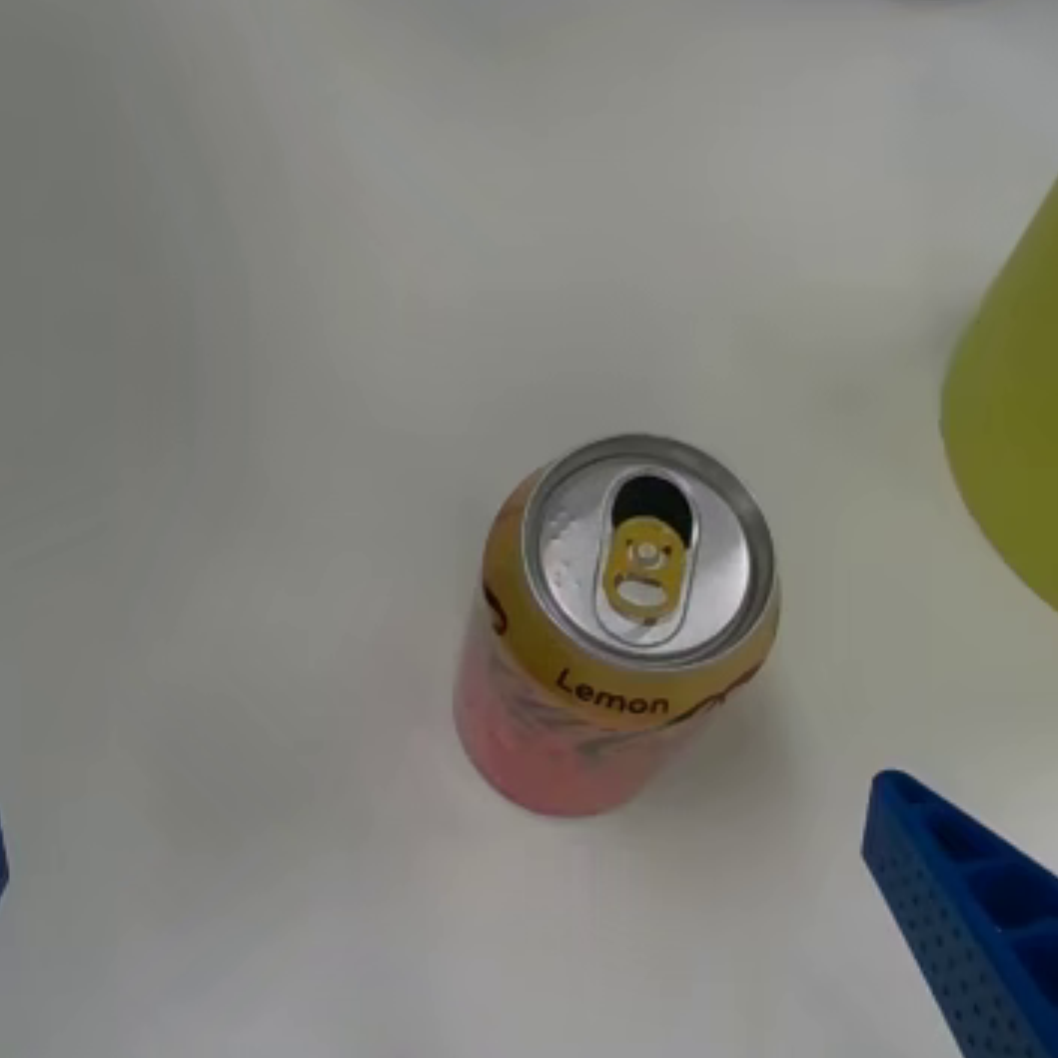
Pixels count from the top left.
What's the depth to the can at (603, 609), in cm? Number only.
24.2
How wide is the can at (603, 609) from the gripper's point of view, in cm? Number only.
6.0
